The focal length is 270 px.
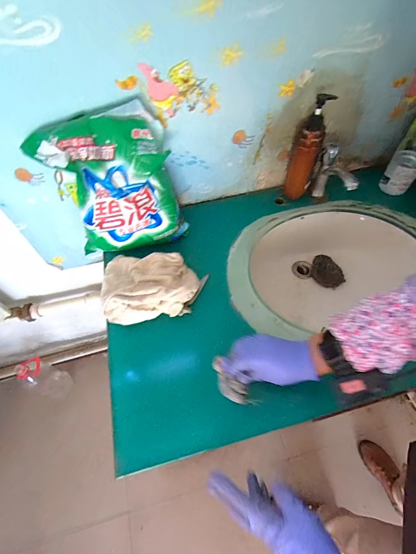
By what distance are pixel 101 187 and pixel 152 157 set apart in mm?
109

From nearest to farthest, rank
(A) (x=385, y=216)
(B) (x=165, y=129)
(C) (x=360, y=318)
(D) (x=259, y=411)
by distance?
1. (C) (x=360, y=318)
2. (D) (x=259, y=411)
3. (B) (x=165, y=129)
4. (A) (x=385, y=216)

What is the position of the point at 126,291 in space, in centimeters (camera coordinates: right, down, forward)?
(-14.8, 2.6, 49.7)

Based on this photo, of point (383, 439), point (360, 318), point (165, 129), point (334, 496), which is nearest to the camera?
point (360, 318)

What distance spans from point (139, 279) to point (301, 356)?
1.051 ft

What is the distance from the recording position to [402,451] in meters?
0.999

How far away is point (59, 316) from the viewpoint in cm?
92.6

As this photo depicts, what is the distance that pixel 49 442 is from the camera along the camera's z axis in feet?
3.993

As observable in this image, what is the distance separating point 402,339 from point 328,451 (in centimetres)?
95.9

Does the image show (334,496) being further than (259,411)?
Yes

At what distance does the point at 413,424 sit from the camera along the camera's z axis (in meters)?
1.042

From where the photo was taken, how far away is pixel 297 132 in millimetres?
571

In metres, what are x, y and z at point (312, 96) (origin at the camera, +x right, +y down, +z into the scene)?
(0.209, -0.363, 0.550)

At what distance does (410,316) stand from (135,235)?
1.551 ft

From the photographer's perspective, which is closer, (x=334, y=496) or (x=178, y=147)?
(x=178, y=147)

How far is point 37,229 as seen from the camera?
64.4 cm

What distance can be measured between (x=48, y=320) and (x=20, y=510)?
788 millimetres

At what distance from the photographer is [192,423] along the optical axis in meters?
0.436

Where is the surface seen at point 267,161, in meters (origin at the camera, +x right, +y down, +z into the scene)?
(0.142, -0.279, 0.658)

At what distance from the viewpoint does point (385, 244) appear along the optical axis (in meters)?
0.680

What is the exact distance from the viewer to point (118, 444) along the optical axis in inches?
16.28

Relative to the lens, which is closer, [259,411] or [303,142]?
[259,411]

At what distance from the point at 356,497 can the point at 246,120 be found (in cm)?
120.9
